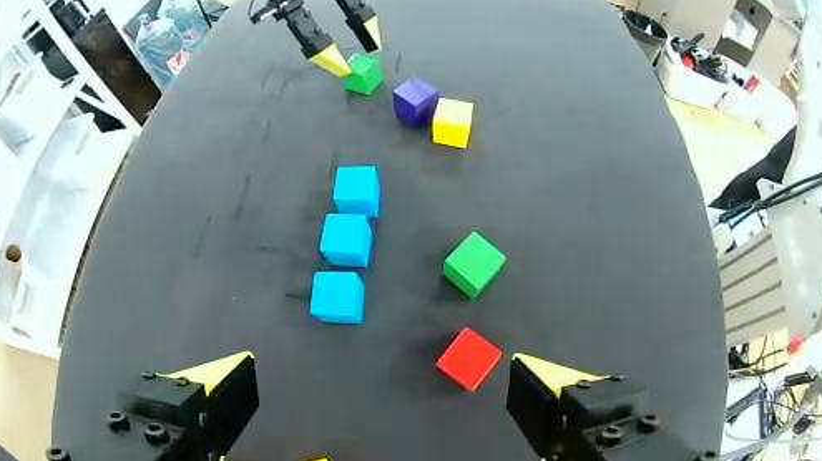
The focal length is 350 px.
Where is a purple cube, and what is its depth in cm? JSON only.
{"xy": [415, 98], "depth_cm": 29.6}
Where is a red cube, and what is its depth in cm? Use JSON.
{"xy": [470, 357], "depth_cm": 20.1}
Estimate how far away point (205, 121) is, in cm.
37.0
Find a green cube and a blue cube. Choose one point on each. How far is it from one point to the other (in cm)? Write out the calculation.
Green cube: at (474, 264), depth ~ 22.6 cm
Blue cube: at (337, 297), depth ~ 22.7 cm
Gap across the image ~ 9.3 cm
Depth gap = 22.7 - 22.6 = 0.1 cm
Straight-line distance = sqrt(gap across the image**2 + depth gap**2) = sqrt(9.3**2 + 0.1**2) = 9.3 cm
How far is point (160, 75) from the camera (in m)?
1.605
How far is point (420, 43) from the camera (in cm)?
37.9
